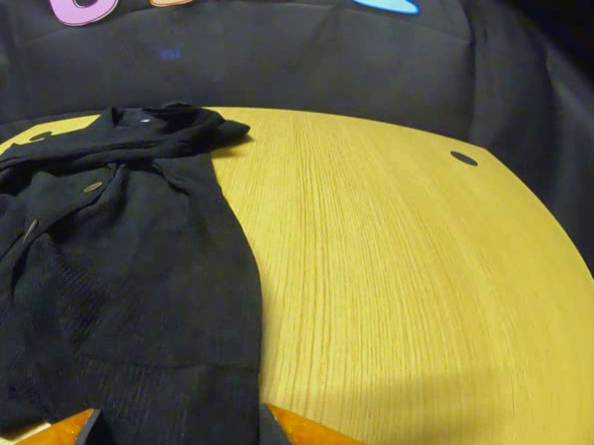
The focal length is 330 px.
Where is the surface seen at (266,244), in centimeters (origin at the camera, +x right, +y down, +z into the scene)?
(-2.4, 2.0, 25.8)

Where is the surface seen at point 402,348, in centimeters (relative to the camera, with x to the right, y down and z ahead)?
(7.2, 8.0, 18.8)

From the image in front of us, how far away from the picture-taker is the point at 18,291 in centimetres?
15.8

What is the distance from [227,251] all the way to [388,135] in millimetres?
479

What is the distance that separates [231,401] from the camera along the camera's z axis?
133 millimetres

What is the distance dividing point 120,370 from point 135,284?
73 mm

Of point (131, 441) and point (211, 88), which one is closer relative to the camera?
point (131, 441)

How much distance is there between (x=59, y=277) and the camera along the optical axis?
16.9cm

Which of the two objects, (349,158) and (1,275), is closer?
(1,275)

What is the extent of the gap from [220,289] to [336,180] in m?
0.23

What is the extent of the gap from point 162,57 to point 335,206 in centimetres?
69.9

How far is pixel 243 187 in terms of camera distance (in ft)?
1.11

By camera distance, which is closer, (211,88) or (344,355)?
(344,355)

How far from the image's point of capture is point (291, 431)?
0.11 m

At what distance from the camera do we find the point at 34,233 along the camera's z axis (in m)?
0.19

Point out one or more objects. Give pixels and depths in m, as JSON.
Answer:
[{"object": "garment", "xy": [96, 293], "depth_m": 0.174}, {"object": "table", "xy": [435, 313], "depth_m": 0.218}]

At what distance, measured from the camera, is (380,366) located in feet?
0.57

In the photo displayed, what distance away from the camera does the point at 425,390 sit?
0.16 m
